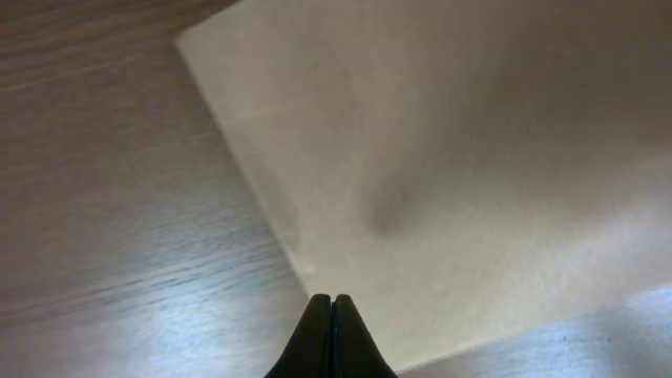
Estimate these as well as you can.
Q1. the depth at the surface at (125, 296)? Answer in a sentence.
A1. In this image, the depth of the surface at (125, 296) is roughly 261mm.

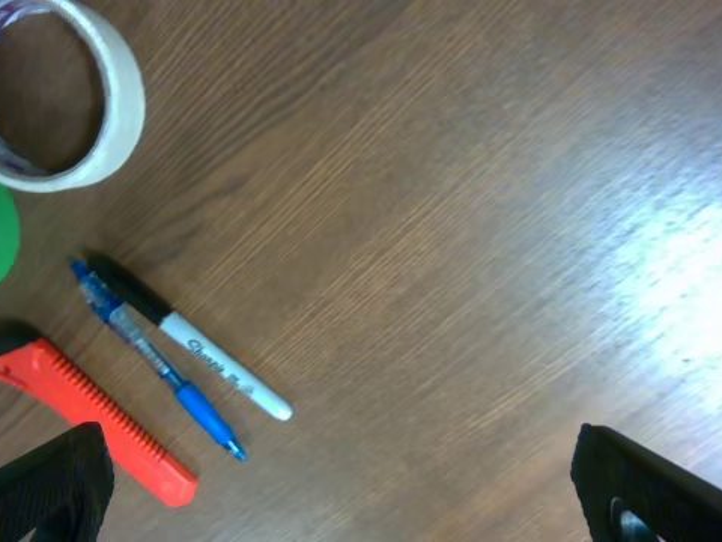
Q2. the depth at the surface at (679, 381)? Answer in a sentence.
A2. In this image, the depth of the surface at (679, 381) is roughly 267mm.

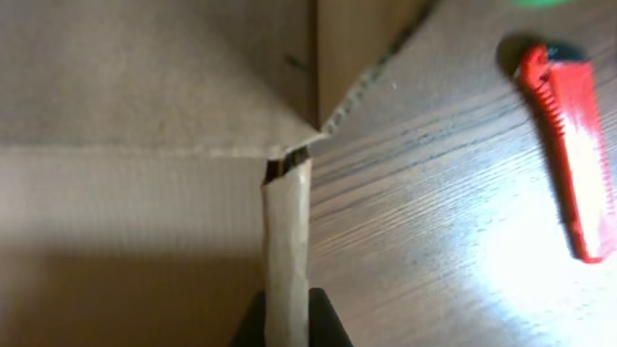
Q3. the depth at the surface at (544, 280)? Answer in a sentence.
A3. In this image, the depth of the surface at (544, 280) is roughly 278mm.

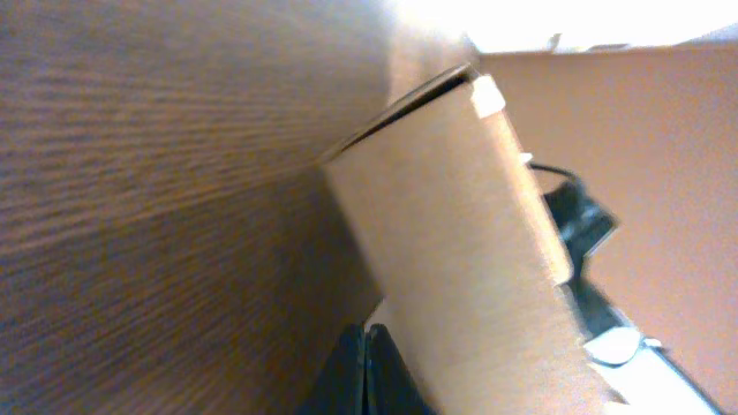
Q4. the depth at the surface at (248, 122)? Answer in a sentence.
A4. In this image, the depth of the surface at (248, 122) is roughly 123mm.

